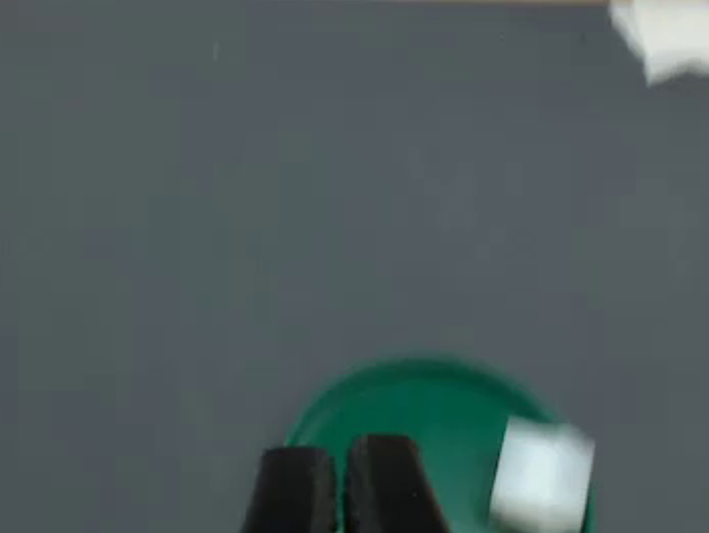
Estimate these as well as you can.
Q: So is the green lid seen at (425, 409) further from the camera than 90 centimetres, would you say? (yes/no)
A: no
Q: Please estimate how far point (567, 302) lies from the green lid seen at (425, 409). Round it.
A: approx. 6 centimetres
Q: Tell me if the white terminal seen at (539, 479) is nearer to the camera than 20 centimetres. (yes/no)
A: no
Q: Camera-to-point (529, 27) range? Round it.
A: approx. 46 centimetres
